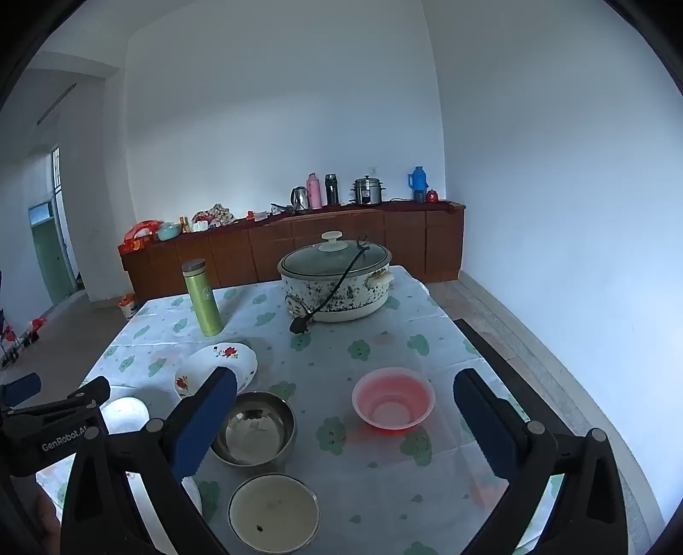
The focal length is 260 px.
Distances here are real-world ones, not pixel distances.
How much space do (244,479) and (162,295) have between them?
283.4 centimetres

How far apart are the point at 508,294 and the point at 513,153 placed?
1.089 meters

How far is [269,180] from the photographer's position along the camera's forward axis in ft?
7.929

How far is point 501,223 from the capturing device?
1745 millimetres

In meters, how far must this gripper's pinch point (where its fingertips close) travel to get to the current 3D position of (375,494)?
0.252

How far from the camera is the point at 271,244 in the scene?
2.316 m

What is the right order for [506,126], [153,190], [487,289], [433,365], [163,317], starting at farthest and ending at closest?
[153,190]
[487,289]
[506,126]
[163,317]
[433,365]

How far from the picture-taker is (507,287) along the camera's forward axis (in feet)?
5.863

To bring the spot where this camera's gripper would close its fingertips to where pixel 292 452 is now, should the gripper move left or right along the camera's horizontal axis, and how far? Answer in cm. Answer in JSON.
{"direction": "left", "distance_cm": 7.5}

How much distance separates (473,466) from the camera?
267 millimetres

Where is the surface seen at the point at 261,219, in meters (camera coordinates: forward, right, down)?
(2.317, -0.777, -0.706)

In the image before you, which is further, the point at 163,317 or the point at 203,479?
the point at 163,317

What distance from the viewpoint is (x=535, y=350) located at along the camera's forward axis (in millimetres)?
1456

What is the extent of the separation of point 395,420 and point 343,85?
113.15 inches

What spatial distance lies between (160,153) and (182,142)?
1.065 ft

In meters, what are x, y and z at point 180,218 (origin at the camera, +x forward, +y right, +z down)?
(2.398, -1.808, -0.832)

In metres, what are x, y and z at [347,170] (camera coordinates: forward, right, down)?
(2.448, 0.029, -1.255)

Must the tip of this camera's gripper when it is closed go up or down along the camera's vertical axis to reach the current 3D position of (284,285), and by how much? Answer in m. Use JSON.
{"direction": "up", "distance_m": 0.058}

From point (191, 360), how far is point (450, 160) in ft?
9.253

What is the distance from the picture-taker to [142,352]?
53.4 centimetres

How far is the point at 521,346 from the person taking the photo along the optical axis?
1.573 m

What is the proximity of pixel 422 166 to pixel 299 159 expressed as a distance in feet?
4.273

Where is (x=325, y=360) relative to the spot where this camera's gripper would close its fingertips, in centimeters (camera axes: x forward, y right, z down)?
(37.3, -3.9, 9.3)

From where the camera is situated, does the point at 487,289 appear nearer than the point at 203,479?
No

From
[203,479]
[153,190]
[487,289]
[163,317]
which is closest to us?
[203,479]

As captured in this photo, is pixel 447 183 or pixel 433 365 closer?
pixel 433 365

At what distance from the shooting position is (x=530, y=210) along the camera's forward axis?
1.378m
